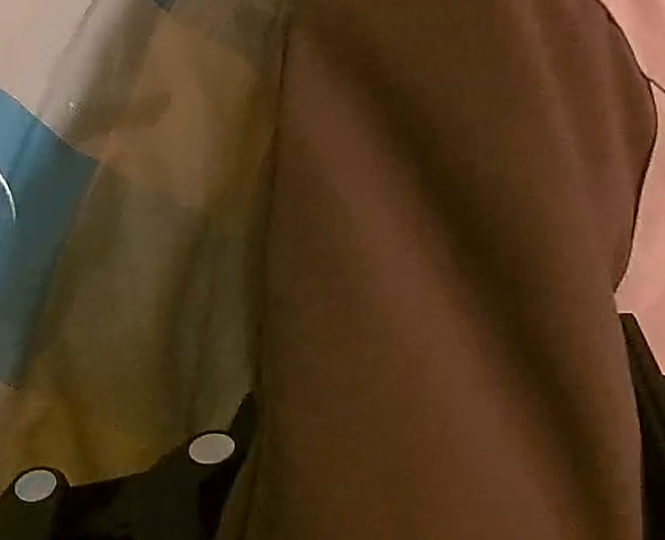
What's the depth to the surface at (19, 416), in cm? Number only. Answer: 11
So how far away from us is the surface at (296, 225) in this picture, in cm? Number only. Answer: 9
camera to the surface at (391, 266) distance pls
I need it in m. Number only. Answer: 0.09
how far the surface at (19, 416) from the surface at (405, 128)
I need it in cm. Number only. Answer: 10
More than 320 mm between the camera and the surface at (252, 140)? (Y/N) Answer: N.
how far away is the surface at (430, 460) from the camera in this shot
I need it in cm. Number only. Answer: 8
